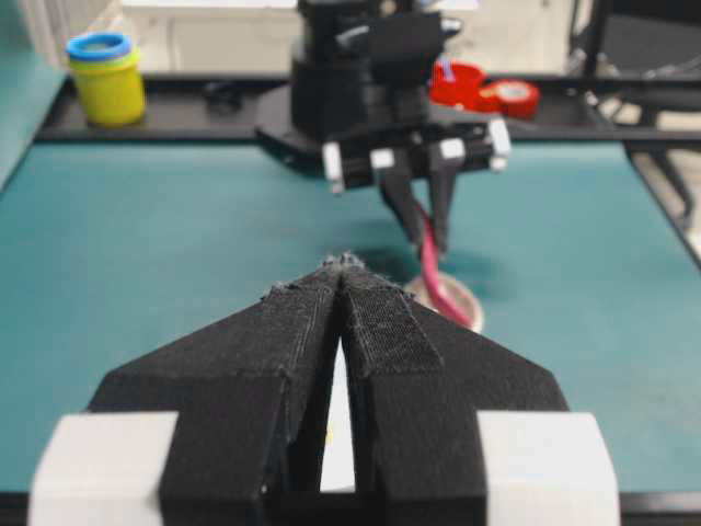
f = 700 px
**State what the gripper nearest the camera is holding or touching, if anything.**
The closest gripper's fingers are together with no clearly visible object held between them.

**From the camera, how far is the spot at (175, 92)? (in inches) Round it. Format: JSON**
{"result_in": 34}

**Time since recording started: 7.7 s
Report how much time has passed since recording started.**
7.7 seconds have passed since recording started.

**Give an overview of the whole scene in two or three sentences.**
Dark gripper fingers with white parts at their sides point out over a teal work surface with a black border. Across the surface, a second black robotic gripper is at a pink strip above a small pale round object. A yellow container with a blue top and some red items sit along the far edge.

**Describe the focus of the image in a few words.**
Sharp near fingertips, blurry background.

